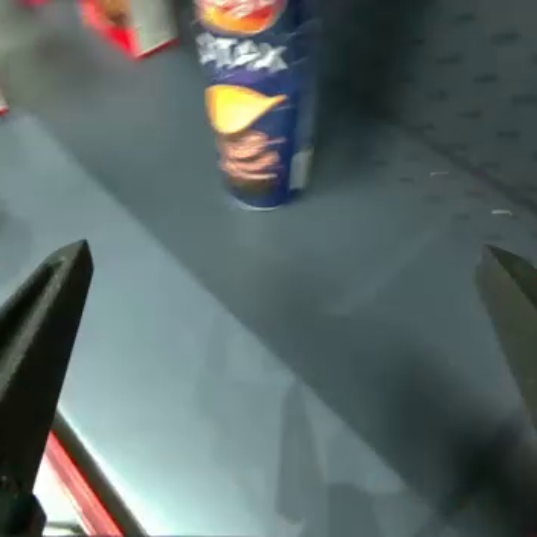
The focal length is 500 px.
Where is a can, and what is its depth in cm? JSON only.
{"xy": [255, 38], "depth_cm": 27.3}
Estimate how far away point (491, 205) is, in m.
0.38
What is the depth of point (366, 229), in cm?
39.4
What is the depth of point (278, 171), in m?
0.35
